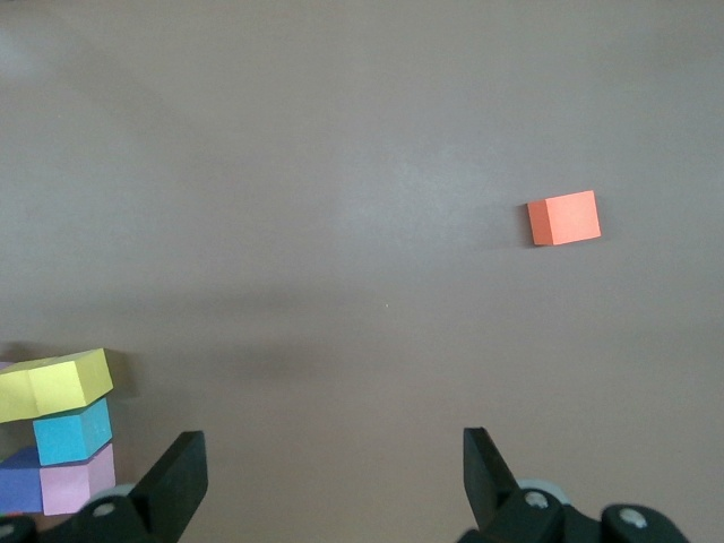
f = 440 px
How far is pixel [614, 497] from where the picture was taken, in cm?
62.8 cm

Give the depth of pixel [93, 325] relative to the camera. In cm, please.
59.7 cm

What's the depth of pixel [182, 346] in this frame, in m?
0.602 m

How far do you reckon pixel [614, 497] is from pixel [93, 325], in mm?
778 mm

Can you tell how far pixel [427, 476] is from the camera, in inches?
24.4 in

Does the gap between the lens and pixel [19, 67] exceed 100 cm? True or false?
False

